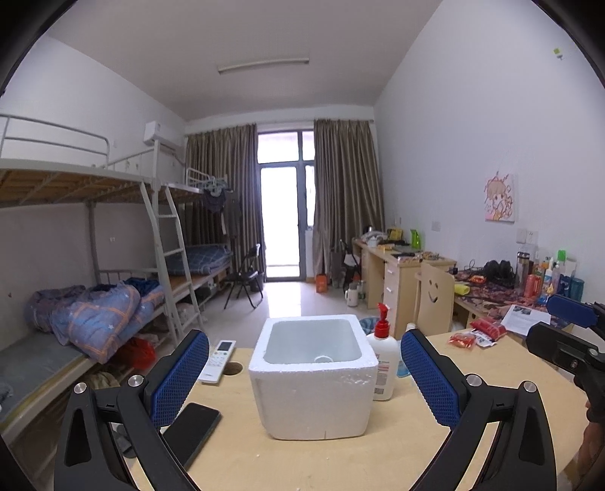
Seen from the camera, the surface at (202, 142) lies at a depth of 3.26 metres.
Measured from the camera, the closer of the surface at (393, 311) and the surface at (200, 401) is the surface at (200, 401).
The depth of the surface at (286, 287) is 3.49 metres.
The straight-line distance between the surface at (202, 142) and the surface at (393, 311) is 3.74 metres.
The distance from the camera to the surface at (355, 269) is 2.95 metres.
From the look of it, the surface at (148, 326) is 1.86 metres from the camera.
